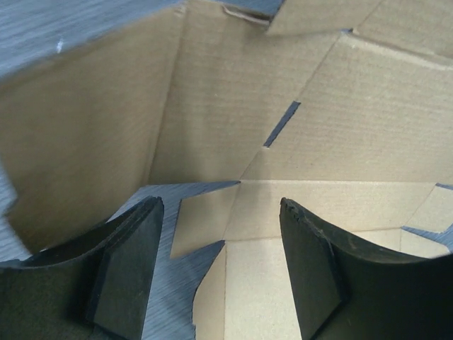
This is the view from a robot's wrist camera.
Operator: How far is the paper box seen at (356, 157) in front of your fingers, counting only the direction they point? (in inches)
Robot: About 1.2 in, forward only.
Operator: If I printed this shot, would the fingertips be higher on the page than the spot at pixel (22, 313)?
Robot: Yes.
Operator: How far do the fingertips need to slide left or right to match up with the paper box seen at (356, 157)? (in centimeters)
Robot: Looks like 8.1 cm right.
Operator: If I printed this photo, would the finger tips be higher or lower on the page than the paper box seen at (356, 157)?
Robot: In the photo, the finger tips appear lower than the paper box seen at (356, 157).
